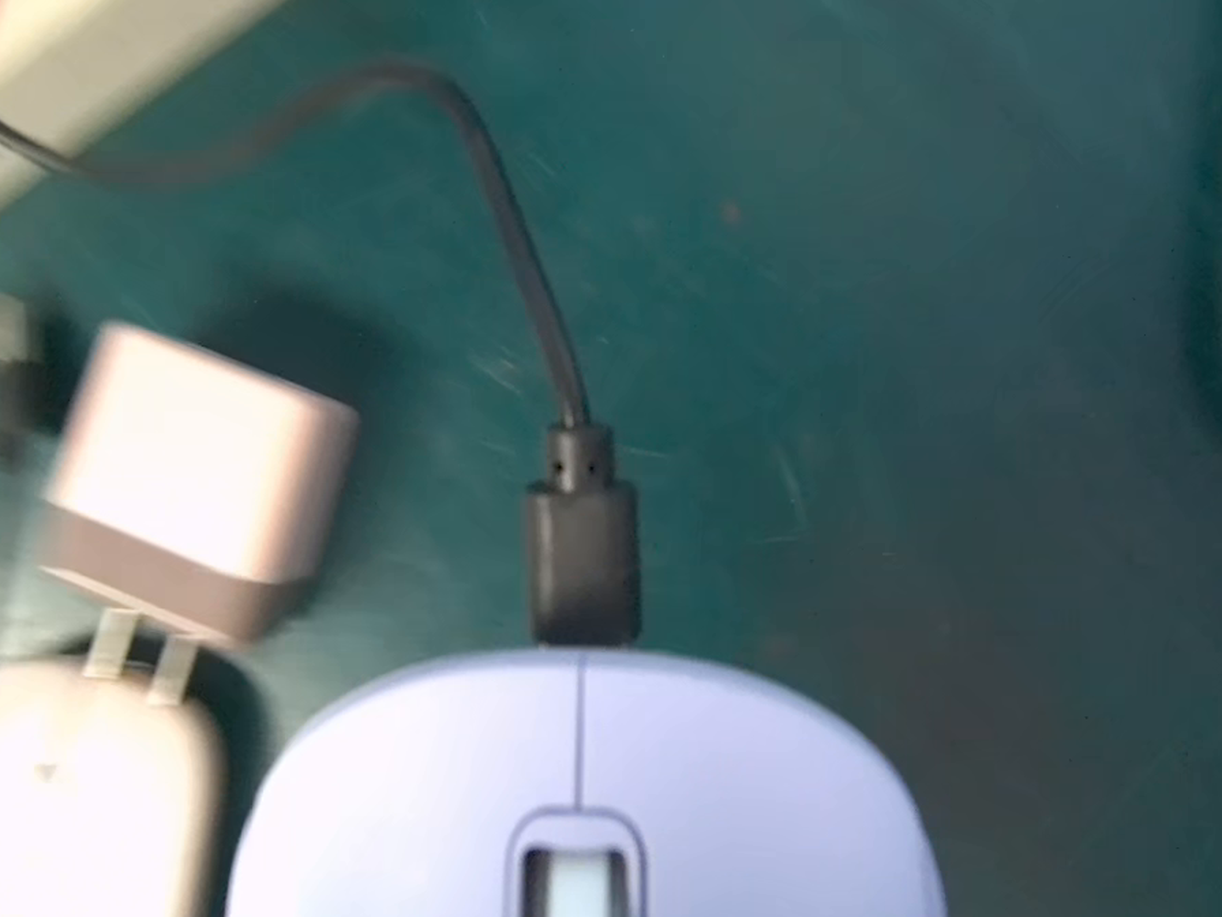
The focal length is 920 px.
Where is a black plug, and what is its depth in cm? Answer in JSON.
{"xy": [562, 543], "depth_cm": 9.0}
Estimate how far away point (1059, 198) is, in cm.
17.4
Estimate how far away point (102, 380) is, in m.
0.160
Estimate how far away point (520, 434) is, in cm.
18.3
